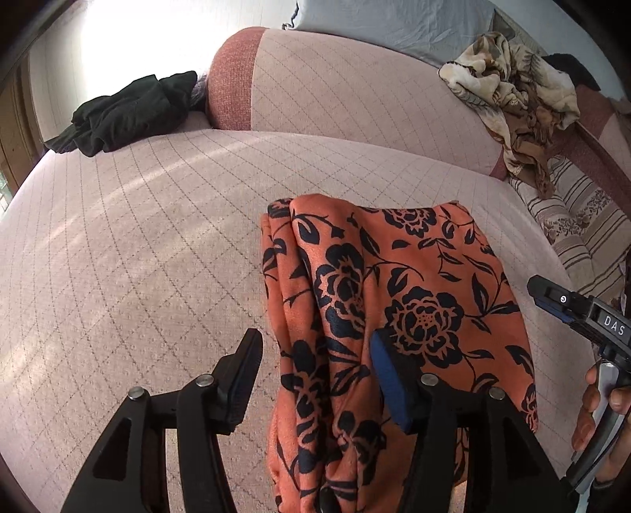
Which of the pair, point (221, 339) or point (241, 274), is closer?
point (221, 339)

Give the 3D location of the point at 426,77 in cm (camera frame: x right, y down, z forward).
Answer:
(25.1, -43.4, 37.3)

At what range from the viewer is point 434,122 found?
431 mm

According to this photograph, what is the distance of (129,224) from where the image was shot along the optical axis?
0.675 ft

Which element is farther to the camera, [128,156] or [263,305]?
[128,156]

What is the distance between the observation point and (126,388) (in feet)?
0.399

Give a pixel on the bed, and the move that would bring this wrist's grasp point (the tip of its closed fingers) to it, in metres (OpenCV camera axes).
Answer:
(139, 256), offset (-0.168, -0.047, 0.057)

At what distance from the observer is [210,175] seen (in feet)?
0.887

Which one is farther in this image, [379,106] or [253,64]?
[379,106]

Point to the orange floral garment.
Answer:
[394, 300]

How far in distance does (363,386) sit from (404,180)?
0.335 metres

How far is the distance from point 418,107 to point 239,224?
1.547 ft

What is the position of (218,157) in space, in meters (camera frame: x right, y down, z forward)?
(-0.136, -0.158, 0.296)

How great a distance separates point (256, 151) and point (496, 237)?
0.405m

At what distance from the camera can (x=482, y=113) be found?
0.404m

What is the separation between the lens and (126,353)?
0.452 ft

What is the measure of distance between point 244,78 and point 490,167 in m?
0.644

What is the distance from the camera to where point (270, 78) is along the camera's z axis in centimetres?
36.3

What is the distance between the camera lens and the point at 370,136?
459 mm
